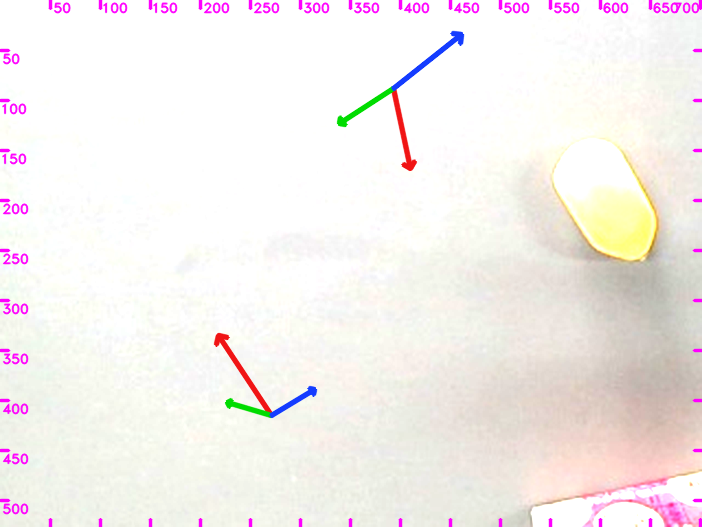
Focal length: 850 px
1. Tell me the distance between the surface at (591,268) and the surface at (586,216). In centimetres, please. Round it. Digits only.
4
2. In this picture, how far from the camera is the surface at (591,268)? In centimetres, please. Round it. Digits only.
58
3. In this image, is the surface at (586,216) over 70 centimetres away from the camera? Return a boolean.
False
